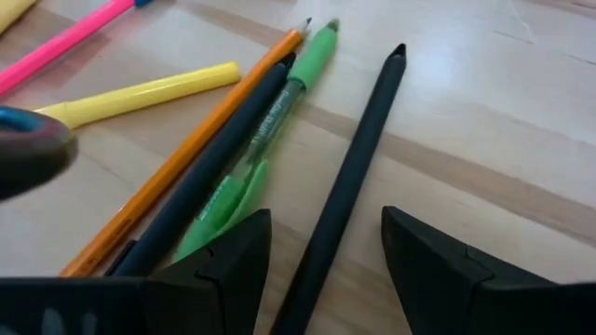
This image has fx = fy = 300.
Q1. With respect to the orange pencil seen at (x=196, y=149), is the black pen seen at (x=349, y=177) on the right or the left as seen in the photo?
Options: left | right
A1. right

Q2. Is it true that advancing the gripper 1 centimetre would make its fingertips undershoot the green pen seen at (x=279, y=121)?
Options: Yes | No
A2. Yes

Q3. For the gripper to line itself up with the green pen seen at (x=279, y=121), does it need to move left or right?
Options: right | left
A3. left

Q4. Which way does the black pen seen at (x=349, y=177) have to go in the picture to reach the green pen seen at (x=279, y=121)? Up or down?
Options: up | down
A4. up

